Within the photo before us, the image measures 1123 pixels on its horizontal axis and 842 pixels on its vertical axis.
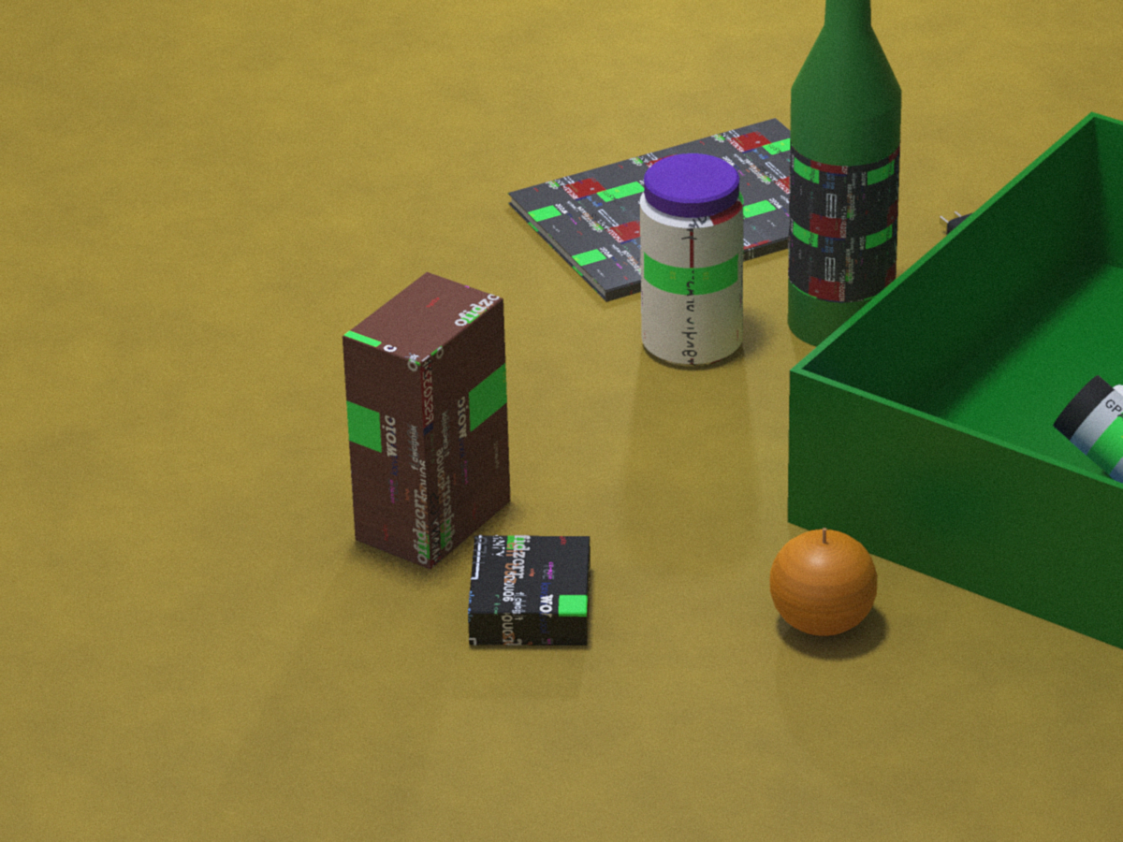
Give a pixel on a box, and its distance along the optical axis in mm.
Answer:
(428, 418), 2436 mm

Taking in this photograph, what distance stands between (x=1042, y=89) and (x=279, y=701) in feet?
3.067

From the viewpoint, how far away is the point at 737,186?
2.631 metres

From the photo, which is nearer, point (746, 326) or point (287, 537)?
point (287, 537)

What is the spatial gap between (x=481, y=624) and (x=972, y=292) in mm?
459

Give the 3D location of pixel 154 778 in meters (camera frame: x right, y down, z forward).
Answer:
(-0.246, 0.217, 2.327)

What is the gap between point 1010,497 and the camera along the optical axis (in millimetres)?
2406

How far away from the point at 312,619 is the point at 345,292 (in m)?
0.392

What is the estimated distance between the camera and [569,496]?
8.408 ft

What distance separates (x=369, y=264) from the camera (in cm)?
281.2

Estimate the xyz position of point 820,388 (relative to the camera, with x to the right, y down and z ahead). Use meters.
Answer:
(0.165, -0.021, 2.457)

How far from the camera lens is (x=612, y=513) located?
8.352 feet

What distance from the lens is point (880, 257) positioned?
2670mm

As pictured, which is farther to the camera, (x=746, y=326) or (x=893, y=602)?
(x=746, y=326)

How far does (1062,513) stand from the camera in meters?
2.387

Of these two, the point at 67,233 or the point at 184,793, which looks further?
the point at 67,233

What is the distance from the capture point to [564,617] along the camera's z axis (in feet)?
7.922

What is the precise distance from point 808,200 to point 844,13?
0.141 meters
